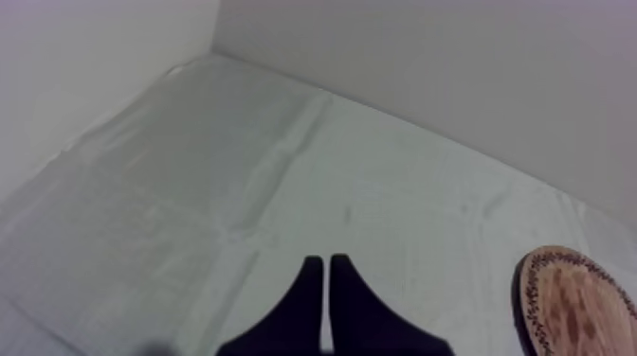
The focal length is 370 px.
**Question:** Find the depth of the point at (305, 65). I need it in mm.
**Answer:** The point at (305, 65) sits about 616 mm away.

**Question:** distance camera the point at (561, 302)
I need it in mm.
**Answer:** It's roughly 350 mm from the lens.

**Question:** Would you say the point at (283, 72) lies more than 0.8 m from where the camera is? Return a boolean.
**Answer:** false

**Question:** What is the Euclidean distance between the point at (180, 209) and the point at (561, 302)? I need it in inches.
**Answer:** About 17.6 in apart.

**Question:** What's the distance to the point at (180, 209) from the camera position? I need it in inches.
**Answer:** Roughly 14.1 in.

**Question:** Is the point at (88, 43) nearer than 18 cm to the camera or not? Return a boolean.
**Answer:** false

